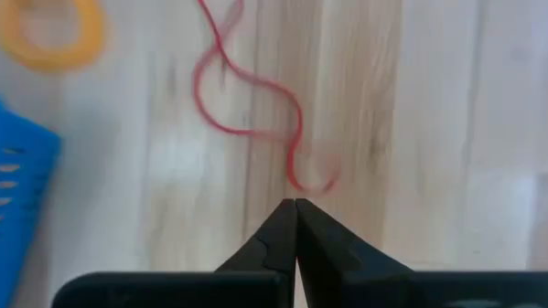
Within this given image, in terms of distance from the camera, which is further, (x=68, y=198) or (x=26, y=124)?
(x=68, y=198)

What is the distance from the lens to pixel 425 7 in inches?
6.32

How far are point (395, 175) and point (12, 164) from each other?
17.8 centimetres

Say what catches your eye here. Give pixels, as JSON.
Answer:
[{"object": "orange rubber band", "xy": [53, 29]}, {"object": "thin red rubber band", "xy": [250, 112]}]

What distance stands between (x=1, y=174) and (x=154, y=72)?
0.077 meters

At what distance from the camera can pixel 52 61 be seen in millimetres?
145

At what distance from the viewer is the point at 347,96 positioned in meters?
0.157

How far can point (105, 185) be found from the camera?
0.485 feet

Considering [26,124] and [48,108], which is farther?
[48,108]

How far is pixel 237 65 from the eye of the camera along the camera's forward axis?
153 mm

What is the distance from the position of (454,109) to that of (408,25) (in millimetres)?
52

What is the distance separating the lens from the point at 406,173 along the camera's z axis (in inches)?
6.31

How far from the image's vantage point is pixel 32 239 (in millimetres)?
145

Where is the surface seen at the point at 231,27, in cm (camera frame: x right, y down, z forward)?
(-2.2, -6.5, 15.2)

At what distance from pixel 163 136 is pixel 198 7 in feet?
0.223

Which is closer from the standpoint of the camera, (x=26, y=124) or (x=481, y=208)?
(x=26, y=124)

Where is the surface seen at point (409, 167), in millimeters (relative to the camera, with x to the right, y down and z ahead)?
(73, 7, 160)

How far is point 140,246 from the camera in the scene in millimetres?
149
